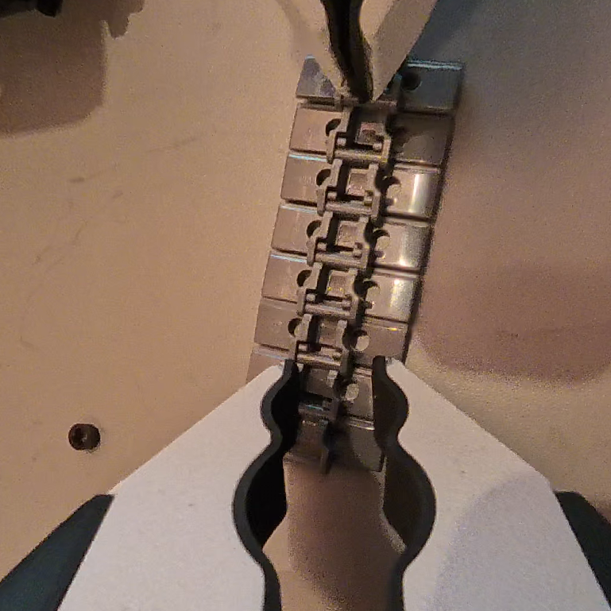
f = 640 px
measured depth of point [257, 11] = 0.18m
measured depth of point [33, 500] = 0.18m
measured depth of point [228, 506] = 0.09m
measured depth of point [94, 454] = 0.18m
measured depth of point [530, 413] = 0.14m
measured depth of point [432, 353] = 0.15m
